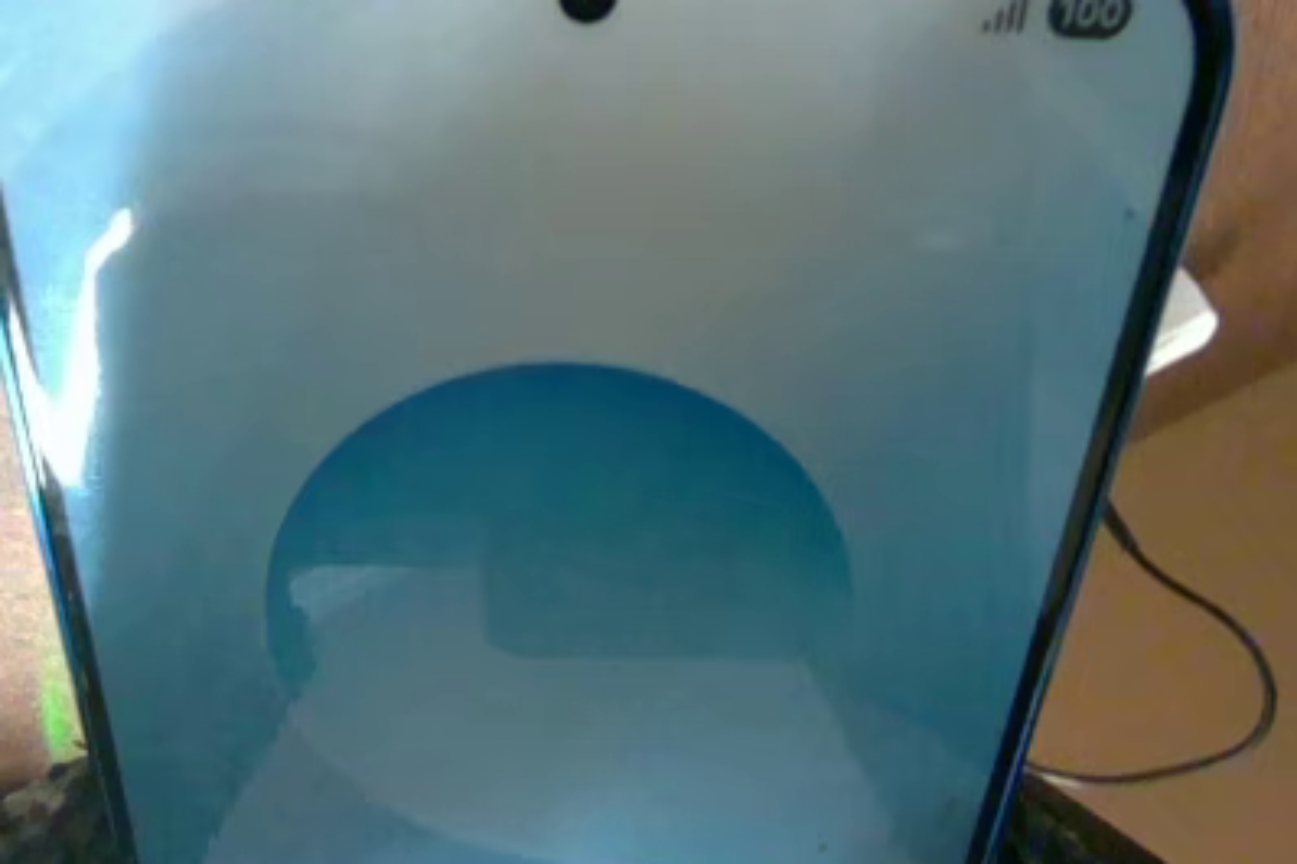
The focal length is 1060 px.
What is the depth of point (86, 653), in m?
0.084
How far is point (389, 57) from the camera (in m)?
0.065
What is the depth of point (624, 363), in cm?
7.4
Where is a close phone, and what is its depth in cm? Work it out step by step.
Location: (578, 233)
Endpoints: (21, 446), (1102, 491)
Span in pixels = sqrt((1102 - 21)**2 + (491 - 446)**2) = 1082 px
True span ~ 7.8 cm
Distance from the camera = focal length * true span / span in pixels = 1060 * 7.8 / 1082 = 7.6 cm
